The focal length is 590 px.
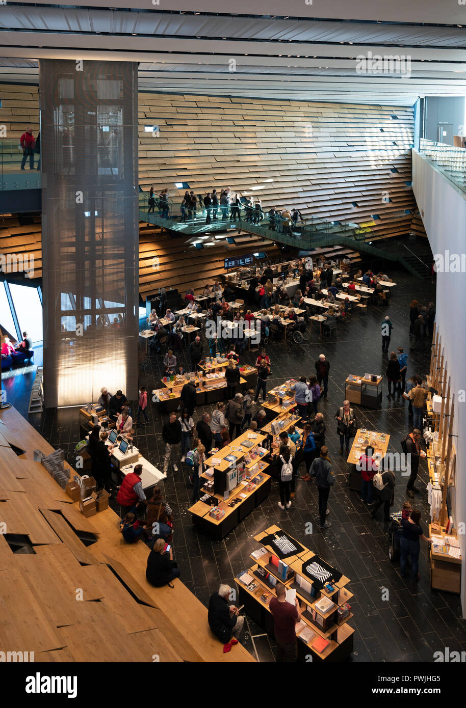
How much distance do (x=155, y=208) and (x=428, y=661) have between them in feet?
47.4

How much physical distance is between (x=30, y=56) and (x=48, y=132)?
1.46m

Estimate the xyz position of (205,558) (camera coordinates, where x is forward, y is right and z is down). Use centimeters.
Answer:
(866, -40, 299)

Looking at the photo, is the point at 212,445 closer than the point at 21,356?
Yes

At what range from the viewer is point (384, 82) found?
1770cm

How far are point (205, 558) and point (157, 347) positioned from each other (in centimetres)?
852

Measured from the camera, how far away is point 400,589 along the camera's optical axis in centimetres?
805

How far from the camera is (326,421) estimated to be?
41.6 ft

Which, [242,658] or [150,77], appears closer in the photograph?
[242,658]

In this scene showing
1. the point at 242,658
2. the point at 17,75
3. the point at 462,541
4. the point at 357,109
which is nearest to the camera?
the point at 242,658

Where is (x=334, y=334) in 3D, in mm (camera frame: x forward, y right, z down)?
(18141, 3095, -585)

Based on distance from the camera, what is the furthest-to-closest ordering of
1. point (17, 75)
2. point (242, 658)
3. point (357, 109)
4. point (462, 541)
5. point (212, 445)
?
point (357, 109) → point (17, 75) → point (212, 445) → point (462, 541) → point (242, 658)

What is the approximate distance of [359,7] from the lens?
326 inches

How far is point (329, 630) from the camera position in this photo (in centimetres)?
679

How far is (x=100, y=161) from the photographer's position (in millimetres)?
13102

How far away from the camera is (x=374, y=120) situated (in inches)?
1114

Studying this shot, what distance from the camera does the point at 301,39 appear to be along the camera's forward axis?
10.8 metres

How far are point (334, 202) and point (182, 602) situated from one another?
22.3 m

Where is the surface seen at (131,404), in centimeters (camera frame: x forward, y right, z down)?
(1373, -234, 117)

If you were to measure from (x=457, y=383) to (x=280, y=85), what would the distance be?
13461mm

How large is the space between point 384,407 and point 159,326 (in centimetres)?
684

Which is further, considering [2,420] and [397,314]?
[397,314]

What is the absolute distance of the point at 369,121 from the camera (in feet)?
92.2
